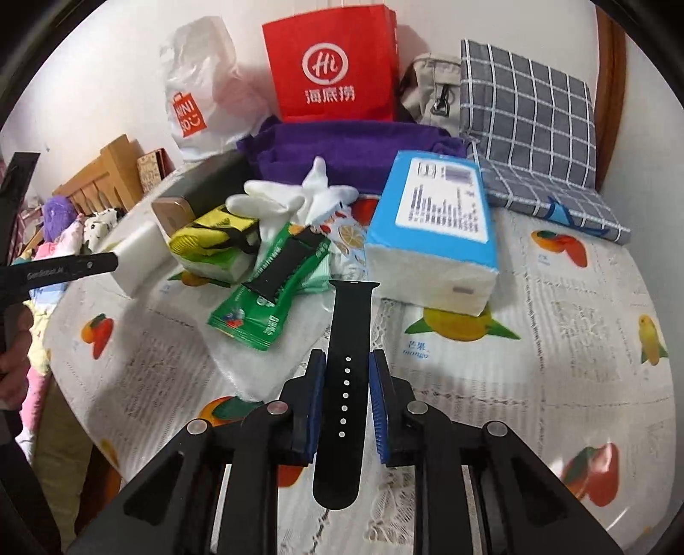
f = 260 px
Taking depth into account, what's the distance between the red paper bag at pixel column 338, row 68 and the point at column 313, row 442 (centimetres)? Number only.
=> 51.2
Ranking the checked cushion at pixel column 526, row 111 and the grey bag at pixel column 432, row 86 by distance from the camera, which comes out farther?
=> grey bag
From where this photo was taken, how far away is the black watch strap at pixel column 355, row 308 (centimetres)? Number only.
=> 14.1
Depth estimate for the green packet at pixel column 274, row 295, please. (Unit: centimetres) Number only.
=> 19.1
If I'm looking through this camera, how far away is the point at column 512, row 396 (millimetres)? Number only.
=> 140
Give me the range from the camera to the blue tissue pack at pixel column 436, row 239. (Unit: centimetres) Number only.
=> 15.8
